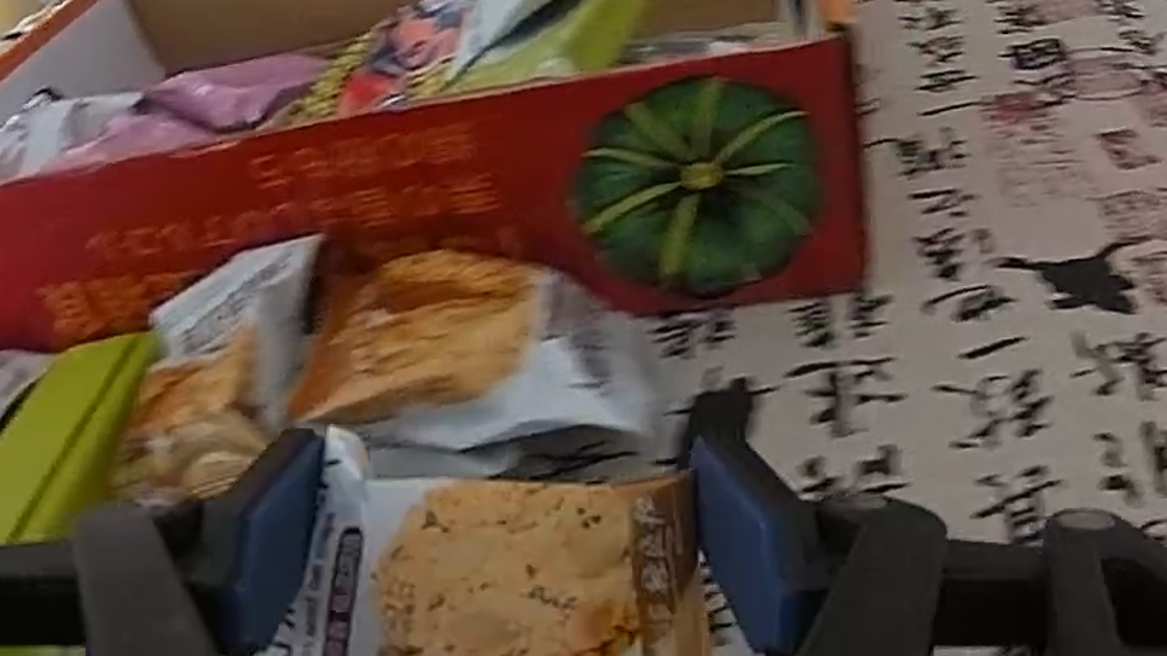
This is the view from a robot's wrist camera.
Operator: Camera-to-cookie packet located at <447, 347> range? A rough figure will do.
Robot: Looks like 22 cm.
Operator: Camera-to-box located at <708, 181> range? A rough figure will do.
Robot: Looks like 24 cm.
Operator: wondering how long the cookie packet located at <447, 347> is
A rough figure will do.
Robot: It comes to about 8 cm.
